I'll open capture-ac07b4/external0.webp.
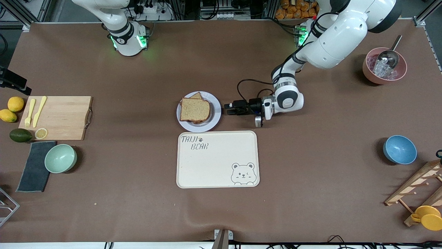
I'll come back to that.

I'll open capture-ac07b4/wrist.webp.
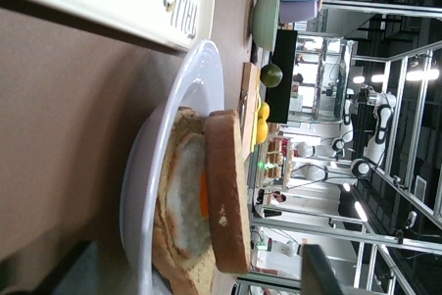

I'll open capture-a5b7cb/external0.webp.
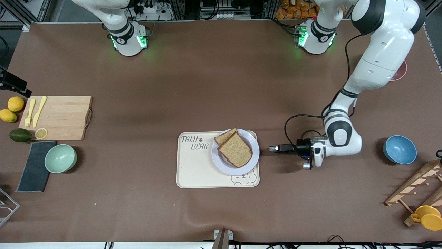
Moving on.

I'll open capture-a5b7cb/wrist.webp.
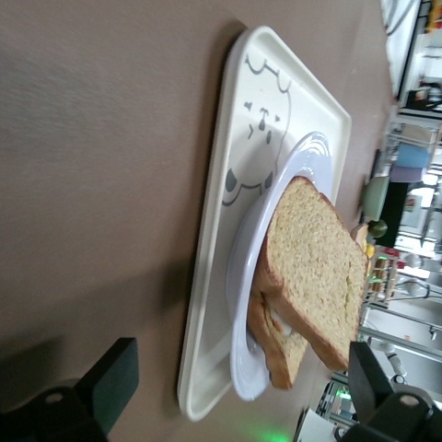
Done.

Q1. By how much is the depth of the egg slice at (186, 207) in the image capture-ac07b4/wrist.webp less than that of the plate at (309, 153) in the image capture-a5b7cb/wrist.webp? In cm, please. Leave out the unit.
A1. 3.9

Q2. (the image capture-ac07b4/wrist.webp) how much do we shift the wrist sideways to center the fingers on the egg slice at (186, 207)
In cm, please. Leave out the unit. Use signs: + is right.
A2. -1.4

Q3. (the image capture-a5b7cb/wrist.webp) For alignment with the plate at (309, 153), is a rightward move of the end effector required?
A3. Yes

